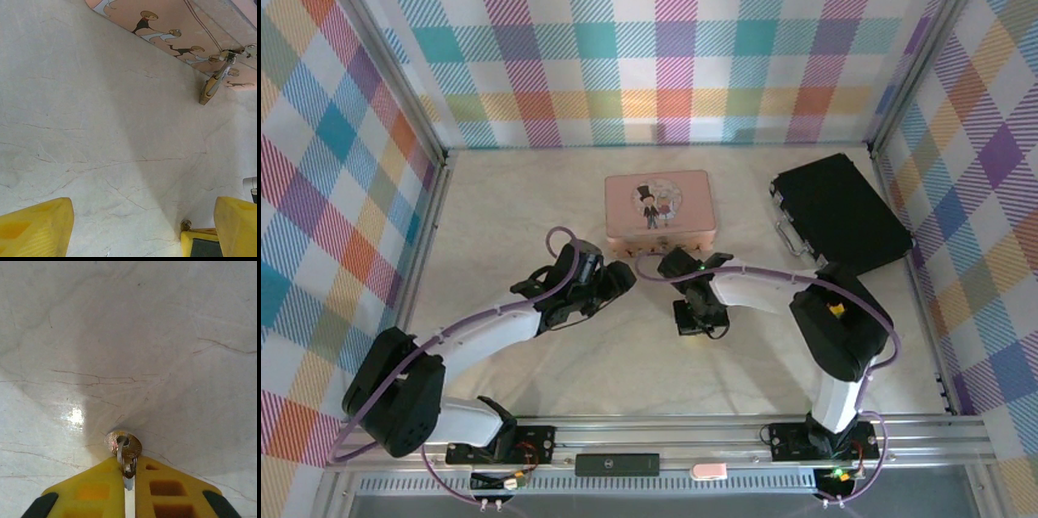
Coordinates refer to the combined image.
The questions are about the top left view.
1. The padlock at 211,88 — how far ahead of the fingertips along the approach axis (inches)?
5.5
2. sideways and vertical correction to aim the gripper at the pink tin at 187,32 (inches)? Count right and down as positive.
(1.4, -2.7)
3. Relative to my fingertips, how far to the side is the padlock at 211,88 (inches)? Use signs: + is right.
2.8
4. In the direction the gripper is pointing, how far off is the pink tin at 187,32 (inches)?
4.5
